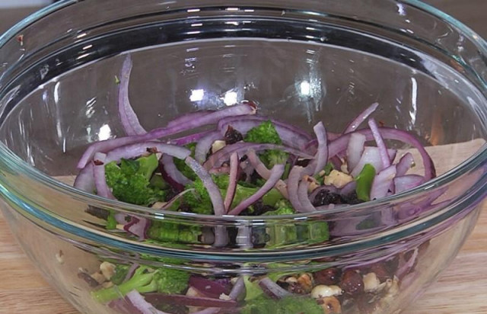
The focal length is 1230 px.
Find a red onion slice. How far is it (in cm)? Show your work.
Position in the image: (166, 131)
Endpoints: (79, 160), (254, 105)
Size in the image = √((254 − 79)² + (160 − 105)²) = 183 px
Physical size ≈ 9.3 cm
Distance = focal length × physical size / size in the image = 1230 × 9.3 / 183 = 62.5 cm
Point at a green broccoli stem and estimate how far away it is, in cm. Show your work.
Position in the image: (128, 286)
Endpoints: (94, 299), (153, 277)
Size in the image = √((153 − 94)² + (299 − 277)²) = 63 px
Physical size ≈ 2.4 cm
Distance = focal length × physical size / size in the image = 1230 × 2.4 / 63 = 46.9 cm
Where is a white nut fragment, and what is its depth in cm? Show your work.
Position in the image: (325, 291)
Endpoints: (311, 293), (341, 289)
Size in the image = √((341 − 311)² + (293 − 289)²) = 30 px
Physical size ≈ 1.1 cm
Distance = focal length × physical size / size in the image = 1230 × 1.1 / 30 = 45.1 cm
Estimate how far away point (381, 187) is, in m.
0.555
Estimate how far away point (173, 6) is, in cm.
64.6
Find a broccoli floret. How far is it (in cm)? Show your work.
Position in the image: (222, 183)
Endpoints: (183, 197), (281, 194)
Size in the image = √((281 − 183)² + (197 − 194)²) = 98 px
Physical size ≈ 4.3 cm
Distance = focal length × physical size / size in the image = 1230 × 4.3 / 98 = 54.0 cm
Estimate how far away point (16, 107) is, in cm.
57.3
